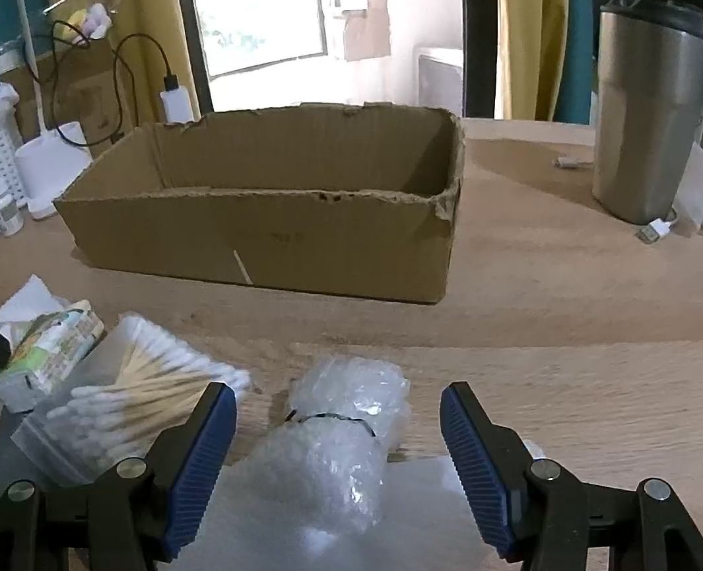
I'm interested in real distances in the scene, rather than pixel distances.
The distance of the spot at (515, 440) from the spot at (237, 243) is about 16.7cm.
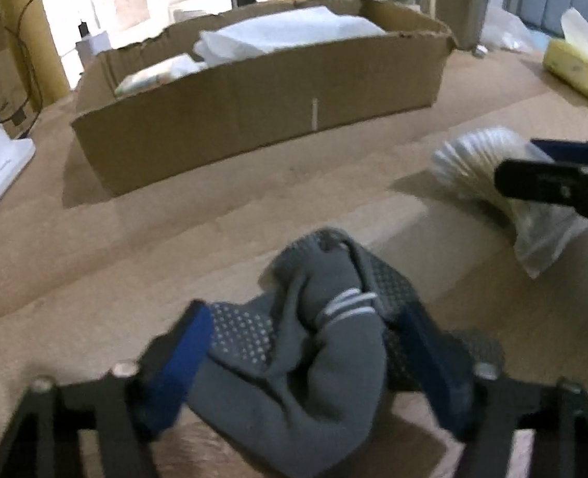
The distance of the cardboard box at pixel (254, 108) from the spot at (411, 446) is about 18.5cm.
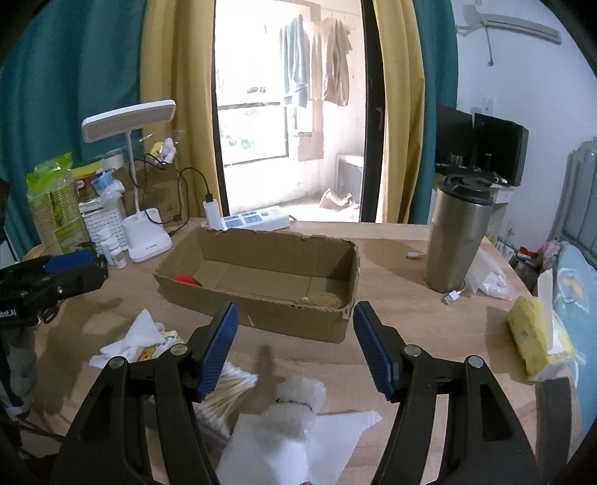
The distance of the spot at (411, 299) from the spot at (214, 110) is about 78.7cm.
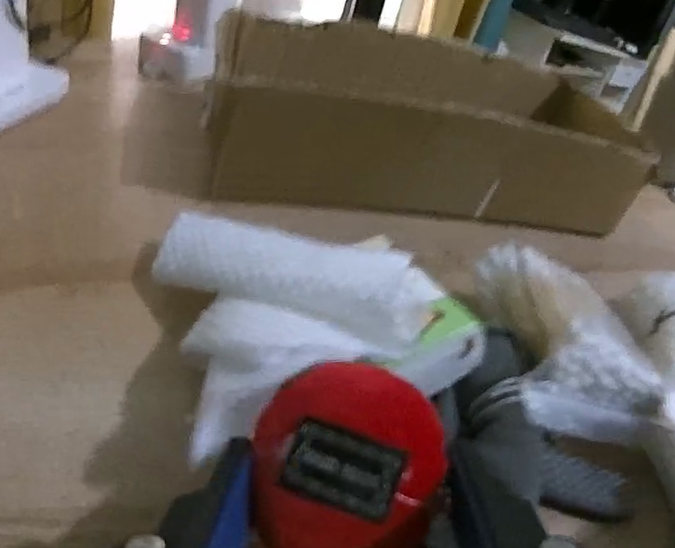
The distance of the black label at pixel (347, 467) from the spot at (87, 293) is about 14.1cm.
